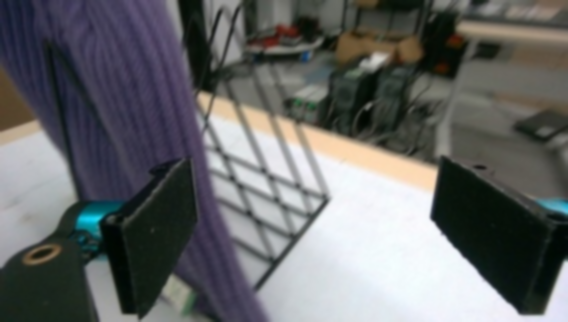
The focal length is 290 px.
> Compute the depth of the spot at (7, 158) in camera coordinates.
I'd estimate 0.366 m.
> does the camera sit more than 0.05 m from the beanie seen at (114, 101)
Yes
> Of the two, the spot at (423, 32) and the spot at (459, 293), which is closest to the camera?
Should be the spot at (459, 293).
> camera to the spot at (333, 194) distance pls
Approximately 0.316 m.
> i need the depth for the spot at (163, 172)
It's roughly 0.083 m from the lens.
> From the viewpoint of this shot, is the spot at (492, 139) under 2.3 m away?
Yes
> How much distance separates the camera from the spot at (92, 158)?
The camera is 0.195 m from the spot at (92, 158).
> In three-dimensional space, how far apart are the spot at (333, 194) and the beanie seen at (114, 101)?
I get 0.240 m.
